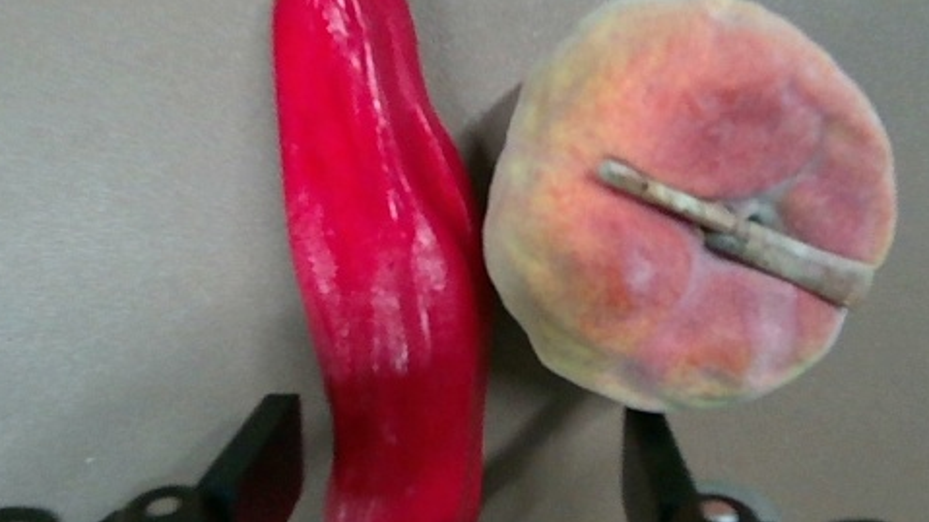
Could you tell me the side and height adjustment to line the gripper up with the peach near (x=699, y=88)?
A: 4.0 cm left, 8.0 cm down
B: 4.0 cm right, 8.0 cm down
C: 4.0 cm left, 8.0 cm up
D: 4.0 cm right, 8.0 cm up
D
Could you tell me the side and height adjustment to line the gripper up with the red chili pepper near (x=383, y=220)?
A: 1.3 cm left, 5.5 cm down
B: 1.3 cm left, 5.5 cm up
B
